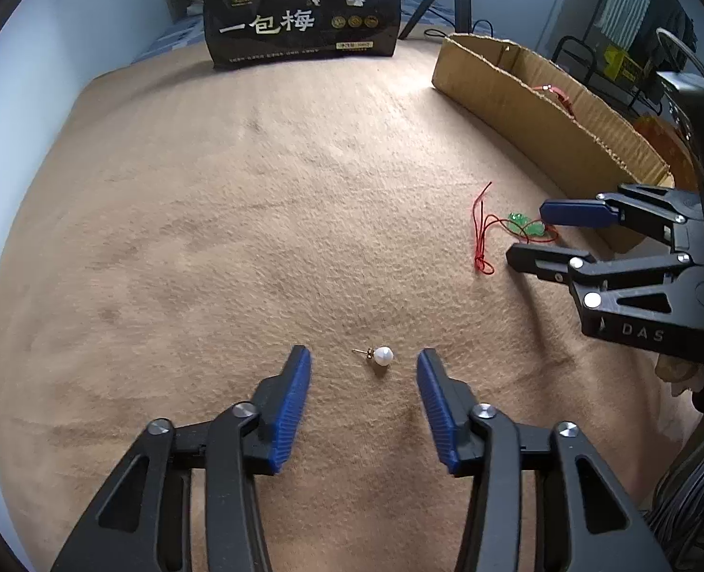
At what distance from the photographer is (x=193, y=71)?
0.863ft

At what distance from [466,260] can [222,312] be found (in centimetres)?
13.4

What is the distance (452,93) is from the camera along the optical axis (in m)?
0.234

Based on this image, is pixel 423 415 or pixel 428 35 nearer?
pixel 423 415

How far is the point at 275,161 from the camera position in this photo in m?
0.183

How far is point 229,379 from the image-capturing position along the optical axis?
124 millimetres

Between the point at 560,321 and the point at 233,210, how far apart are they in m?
0.209

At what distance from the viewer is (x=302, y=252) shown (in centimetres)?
15.4

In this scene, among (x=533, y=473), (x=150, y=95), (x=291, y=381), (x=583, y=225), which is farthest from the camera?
(x=150, y=95)

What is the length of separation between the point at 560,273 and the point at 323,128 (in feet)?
0.621

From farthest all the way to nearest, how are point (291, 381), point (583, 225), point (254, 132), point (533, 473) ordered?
point (254, 132)
point (583, 225)
point (533, 473)
point (291, 381)

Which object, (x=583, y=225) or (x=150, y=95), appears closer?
(x=583, y=225)

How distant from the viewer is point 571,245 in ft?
0.555

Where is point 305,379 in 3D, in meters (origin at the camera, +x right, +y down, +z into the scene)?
(-0.017, 0.035, 0.104)

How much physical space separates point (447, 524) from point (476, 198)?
0.193m

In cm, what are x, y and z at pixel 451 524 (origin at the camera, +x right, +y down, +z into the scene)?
(4.6, 11.4, 10.0)

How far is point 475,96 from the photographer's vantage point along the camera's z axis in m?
0.211

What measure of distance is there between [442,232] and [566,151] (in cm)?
13.5

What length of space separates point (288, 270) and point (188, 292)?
5.6cm

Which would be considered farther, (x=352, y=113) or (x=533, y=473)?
(x=352, y=113)

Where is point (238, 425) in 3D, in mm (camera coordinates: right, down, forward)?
(-29, 36, 65)

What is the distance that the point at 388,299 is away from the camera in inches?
5.74

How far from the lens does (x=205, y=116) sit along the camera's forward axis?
20.9cm
